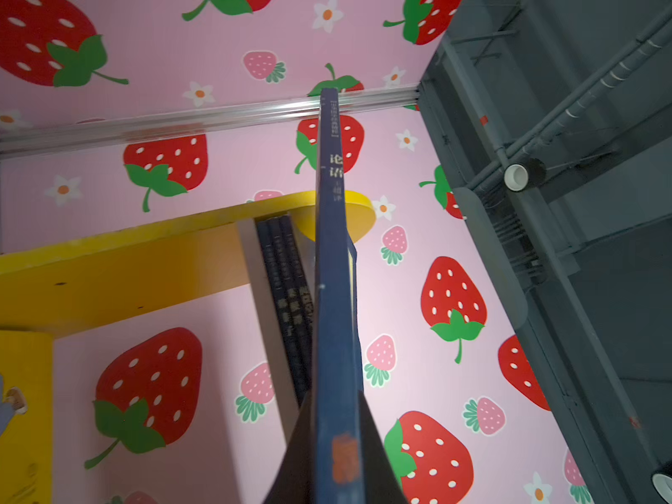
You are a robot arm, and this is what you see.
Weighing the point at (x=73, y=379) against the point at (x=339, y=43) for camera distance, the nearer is the point at (x=73, y=379).
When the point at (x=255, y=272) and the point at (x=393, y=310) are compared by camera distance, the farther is the point at (x=393, y=310).
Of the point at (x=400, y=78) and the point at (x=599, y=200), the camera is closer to the point at (x=400, y=78).
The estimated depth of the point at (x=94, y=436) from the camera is 46.1 centimetres.
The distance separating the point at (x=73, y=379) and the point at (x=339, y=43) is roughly 76.9 centimetres.
